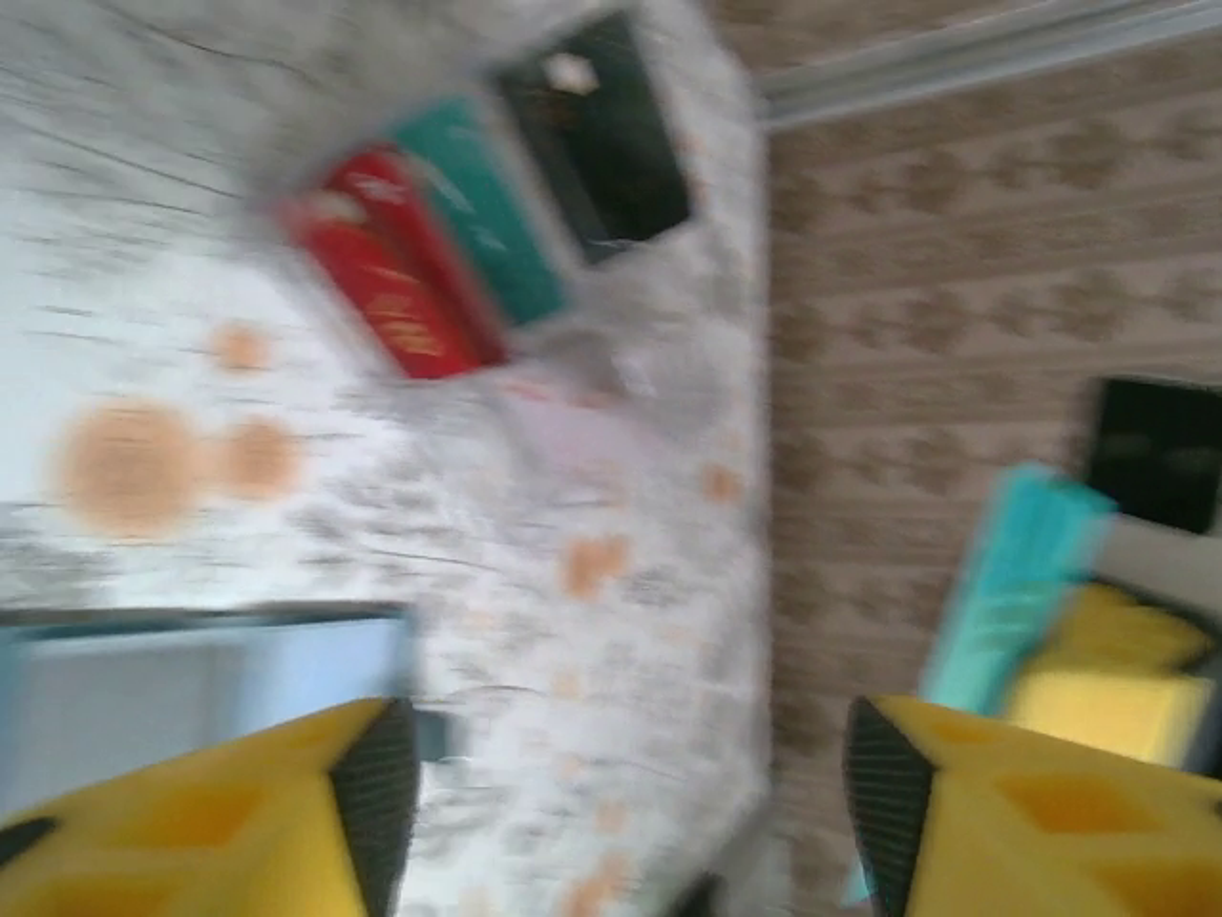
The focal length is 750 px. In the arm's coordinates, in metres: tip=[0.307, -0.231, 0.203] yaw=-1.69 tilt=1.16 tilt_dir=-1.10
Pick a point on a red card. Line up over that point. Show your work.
Red card: pixel (392, 287)
Going straight down, the gripper lands: left of the picture
Gap right in the picture ≈ 0.109 m
Gap up in the picture ≈ 0.112 m
Picture right, in the arm's axes = (cos(yaw), sin(yaw)) = (cos(-1.69), sin(-1.69)) = (-0.119, -0.993)
Picture up, in the arm's axes = (-sin(yaw), cos(yaw)) = (0.993, -0.119)
Move = gap right * picture right + gap up * picture up = 0.109 * (-0.119, -0.993) + 0.112 * (0.993, -0.119) = (0.098, -0.122) m
Goal = tip + move = (0.307, -0.231) + (0.098, -0.122) = (0.405, -0.353) m
Length of the move = sqrt(0.098^2 + (-0.122)^2) = 0.156 m
Already lined up (within 0.02 m)? 0.156 >= 0.02, so no
